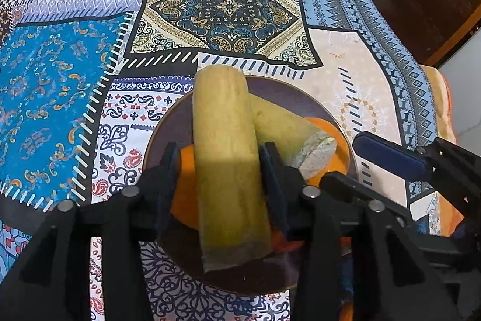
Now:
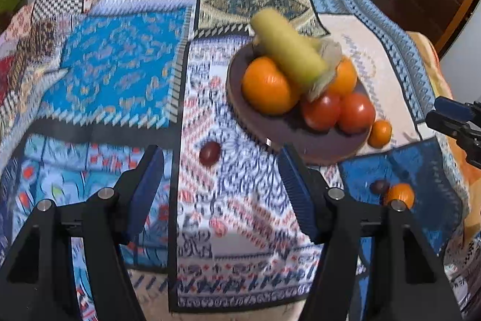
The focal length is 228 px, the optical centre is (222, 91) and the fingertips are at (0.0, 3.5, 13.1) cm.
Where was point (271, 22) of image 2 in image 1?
[210, 96]
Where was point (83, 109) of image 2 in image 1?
out of view
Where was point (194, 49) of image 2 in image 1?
[113, 96]
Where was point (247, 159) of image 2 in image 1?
[166, 276]
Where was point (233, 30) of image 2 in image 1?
[174, 61]
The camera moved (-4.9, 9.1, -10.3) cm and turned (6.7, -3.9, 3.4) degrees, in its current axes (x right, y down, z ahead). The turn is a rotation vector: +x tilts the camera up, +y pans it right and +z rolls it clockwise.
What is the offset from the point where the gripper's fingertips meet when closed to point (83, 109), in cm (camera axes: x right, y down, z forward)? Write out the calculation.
Same point in image 1: out of view, so can't triangulate
Depth by eye ≈ 23.6 cm
Right of the camera ≈ -16.7 cm
Down from the camera ≈ 2.2 cm
From the fingertips = (right, down, depth) - fingertips = (-16.7, 2.2, 23.6) - (0.0, 3.5, 13.1) = (-16.7, -1.3, 10.5) cm
Would the fingertips close on that exact spot? no
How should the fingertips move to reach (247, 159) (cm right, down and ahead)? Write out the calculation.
Same point in image 1: (166, 276)
Lens distortion: too large to triangulate
Depth by eye ≈ 21.4 cm
Right of the camera ≈ 2.4 cm
Down from the camera ≈ 6.6 cm
From the fingertips = (right, down, depth) - fingertips = (2.4, 6.6, 21.4) - (0.0, 3.5, 13.1) = (2.4, 3.1, 8.3) cm
Would the fingertips close on that exact spot? no
